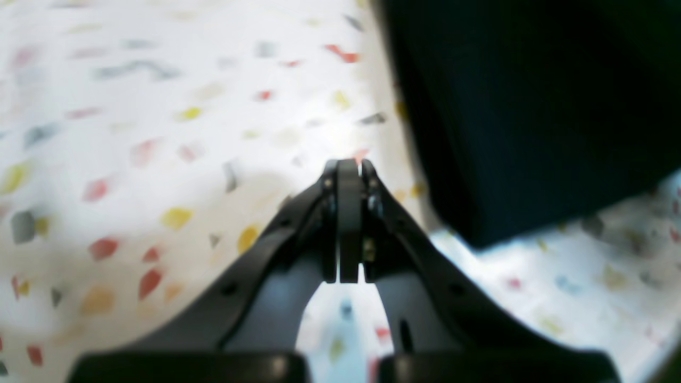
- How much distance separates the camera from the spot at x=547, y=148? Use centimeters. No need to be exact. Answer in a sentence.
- The distance between the lens and the spot at x=547, y=148 is 17cm.
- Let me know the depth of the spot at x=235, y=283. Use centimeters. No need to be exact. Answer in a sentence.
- From where the picture was taken, the spot at x=235, y=283 is about 7cm away.
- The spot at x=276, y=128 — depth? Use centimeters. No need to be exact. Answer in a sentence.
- The estimated depth of the spot at x=276, y=128 from the camera is 15cm.
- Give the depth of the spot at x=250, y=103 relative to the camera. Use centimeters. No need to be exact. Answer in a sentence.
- The range from the camera to the spot at x=250, y=103 is 15cm.
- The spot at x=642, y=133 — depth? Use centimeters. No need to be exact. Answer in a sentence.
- From the lens, the spot at x=642, y=133 is about 18cm away.
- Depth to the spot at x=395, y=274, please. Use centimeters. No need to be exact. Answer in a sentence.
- The spot at x=395, y=274 lies at roughly 8cm from the camera.
